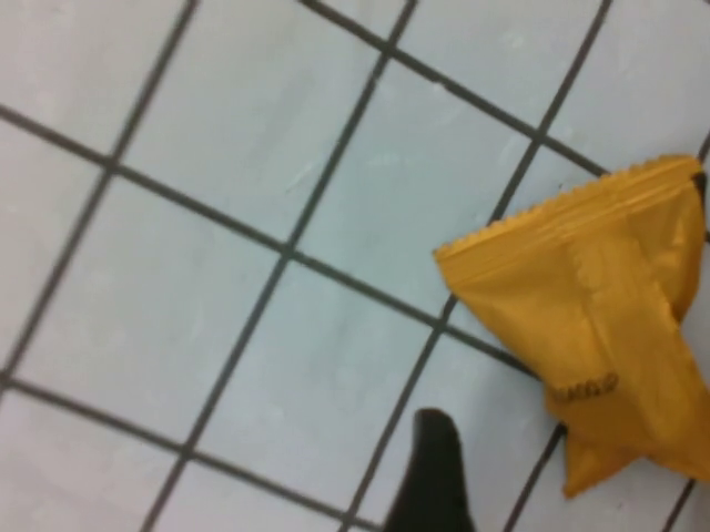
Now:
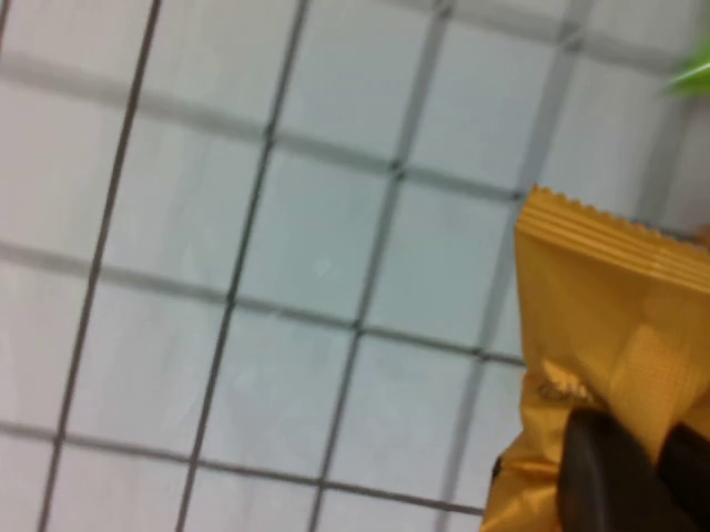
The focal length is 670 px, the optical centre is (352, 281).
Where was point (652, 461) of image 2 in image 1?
on the gripper
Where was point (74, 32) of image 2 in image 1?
out of view
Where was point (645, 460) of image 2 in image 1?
on the gripper
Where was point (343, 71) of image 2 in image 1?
out of view
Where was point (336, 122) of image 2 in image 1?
out of view
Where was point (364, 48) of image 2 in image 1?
out of view
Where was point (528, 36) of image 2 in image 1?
out of view
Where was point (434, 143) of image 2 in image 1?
out of view
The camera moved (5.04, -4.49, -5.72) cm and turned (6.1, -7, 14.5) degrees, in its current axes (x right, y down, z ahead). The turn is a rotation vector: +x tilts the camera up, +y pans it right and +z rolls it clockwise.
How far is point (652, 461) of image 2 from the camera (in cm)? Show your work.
Match in image 1: it moves with the camera, so can't triangulate
Estimated depth ≈ 9.8 cm
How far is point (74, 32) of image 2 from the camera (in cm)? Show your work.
Match in image 1: out of view, so can't triangulate
Estimated depth ≈ 20.8 cm
